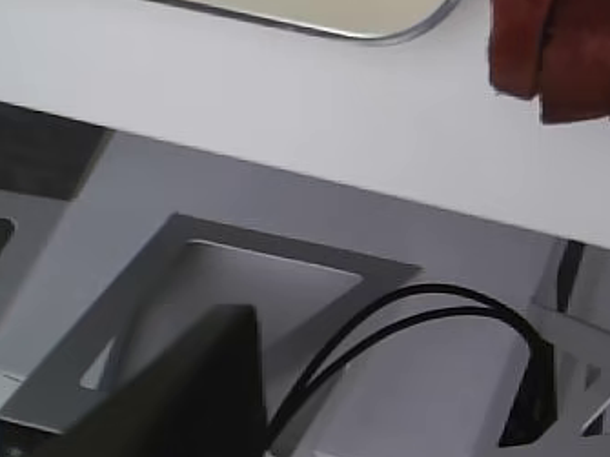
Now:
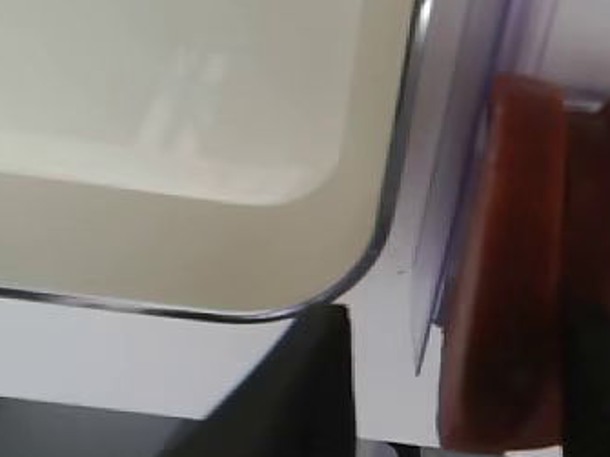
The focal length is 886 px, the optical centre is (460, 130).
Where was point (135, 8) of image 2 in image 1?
out of view
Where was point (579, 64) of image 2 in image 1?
out of view
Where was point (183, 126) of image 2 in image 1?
out of view
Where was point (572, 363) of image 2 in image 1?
on the gripper
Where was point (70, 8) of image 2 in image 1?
out of view
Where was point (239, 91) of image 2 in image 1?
out of view
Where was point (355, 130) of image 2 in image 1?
out of view
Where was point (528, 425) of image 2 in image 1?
on the gripper
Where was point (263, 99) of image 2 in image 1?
out of view
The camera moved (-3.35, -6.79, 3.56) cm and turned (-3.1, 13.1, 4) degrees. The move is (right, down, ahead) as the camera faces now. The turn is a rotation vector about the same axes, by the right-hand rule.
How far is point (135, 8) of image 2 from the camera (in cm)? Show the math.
In image 1: out of view, so can't triangulate
Depth: about 16.5 cm
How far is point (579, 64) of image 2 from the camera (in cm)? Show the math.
In image 1: out of view, so can't triangulate
Depth: about 17.4 cm
